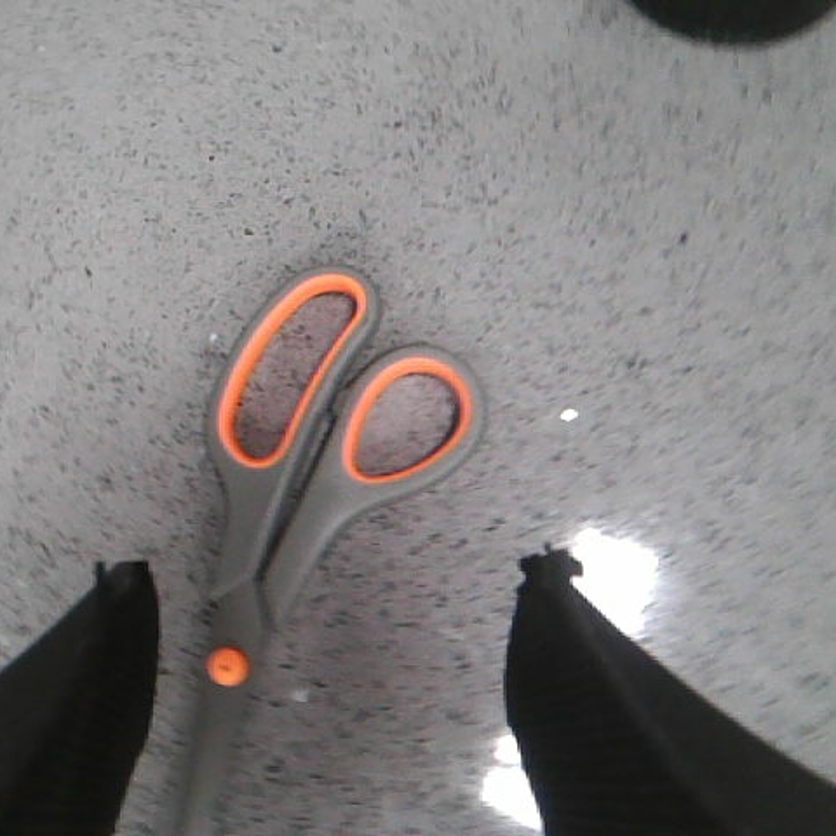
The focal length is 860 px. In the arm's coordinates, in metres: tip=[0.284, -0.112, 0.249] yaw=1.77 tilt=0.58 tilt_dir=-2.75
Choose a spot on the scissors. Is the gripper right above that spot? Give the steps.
Scissors: at (277, 535)
Where the gripper would land: (379, 596)
Gap right in the image: about -0.030 m
Gap up in the image: about 0.017 m
Image right, in the arm's axes = (cos(yaw), sin(yaw)) = (cos(1.77), sin(1.77)) = (-0.198, 0.980)
Image up, in the arm's axes = (-sin(yaw), cos(yaw)) = (-0.980, -0.198)
Move = gap right * image right + gap up * image up = -0.030 * (-0.198, 0.980) + 0.017 * (-0.980, -0.198) = (-0.011, -0.033) m
New position = tip + move = (0.284, -0.112) + (-0.011, -0.033) = (0.273, -0.145) m
Length of the move = sqrt((-0.011)^2 + (-0.033)^2) = 0.035 m
Lined up (within 0.02 m)? 0.035 >= 0.02, so no
